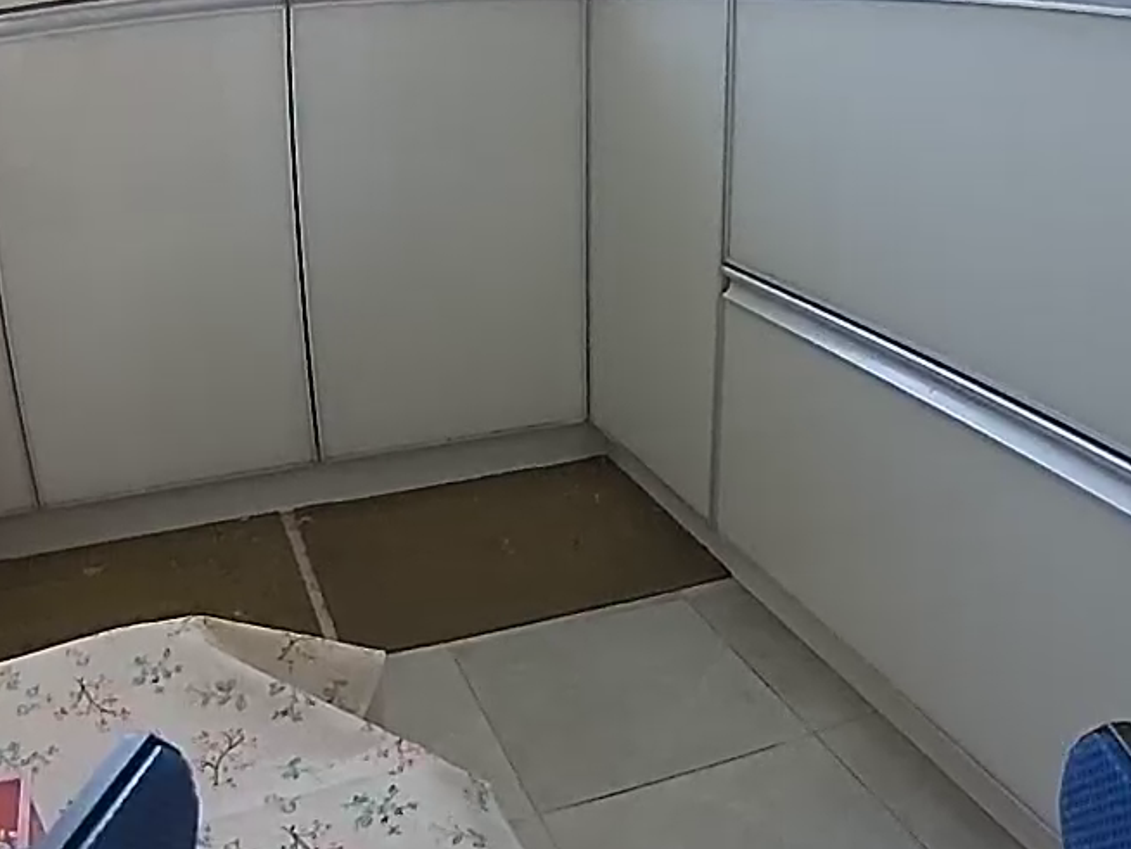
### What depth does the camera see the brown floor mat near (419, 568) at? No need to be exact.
1.36 metres.

